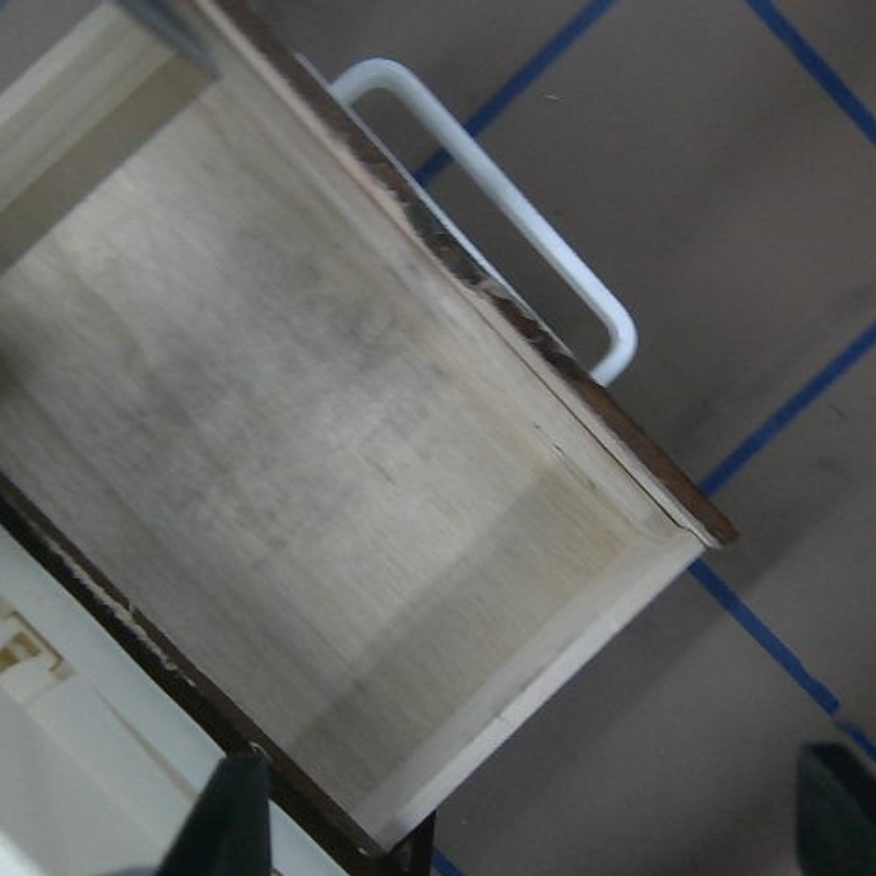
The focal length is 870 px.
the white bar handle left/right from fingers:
2 inches left
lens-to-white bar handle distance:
14 inches
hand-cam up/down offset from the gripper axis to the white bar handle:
7 inches up
